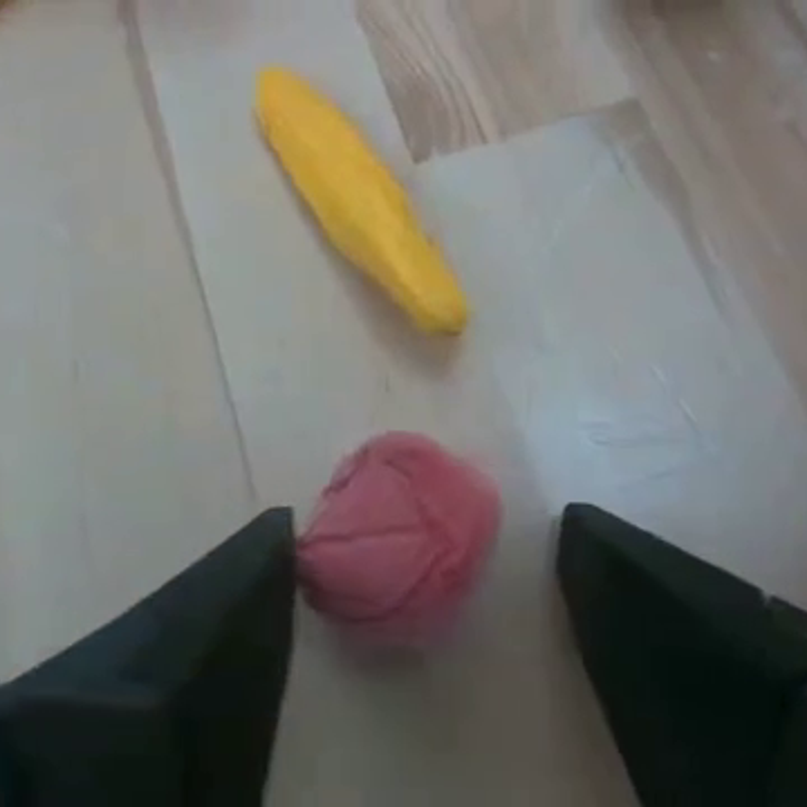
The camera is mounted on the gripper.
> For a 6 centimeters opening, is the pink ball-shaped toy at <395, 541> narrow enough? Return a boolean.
true
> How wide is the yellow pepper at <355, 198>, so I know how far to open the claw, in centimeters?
Something like 1.5 centimeters.
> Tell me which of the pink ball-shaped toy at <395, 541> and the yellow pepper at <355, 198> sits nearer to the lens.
The pink ball-shaped toy is the nearer one.
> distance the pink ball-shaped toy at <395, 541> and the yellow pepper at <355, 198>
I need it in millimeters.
It comes to 61 millimeters.
